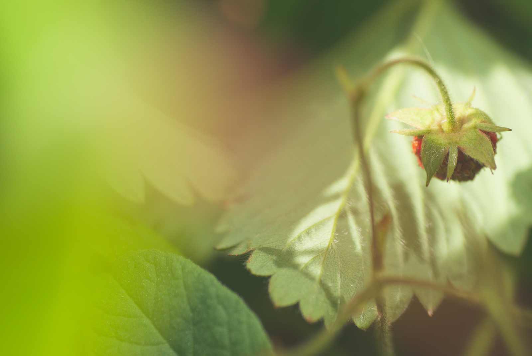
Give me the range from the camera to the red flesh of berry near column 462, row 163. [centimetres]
Approx. 6.3 cm.
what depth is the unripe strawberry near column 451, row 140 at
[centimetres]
Approx. 6.1 cm.
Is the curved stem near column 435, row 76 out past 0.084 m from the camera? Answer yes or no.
No.
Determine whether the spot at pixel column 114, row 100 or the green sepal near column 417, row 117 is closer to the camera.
The green sepal near column 417, row 117.
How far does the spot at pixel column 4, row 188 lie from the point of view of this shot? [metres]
Approx. 0.064 m.
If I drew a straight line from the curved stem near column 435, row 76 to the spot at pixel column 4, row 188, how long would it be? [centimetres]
Approx. 5.7 cm.
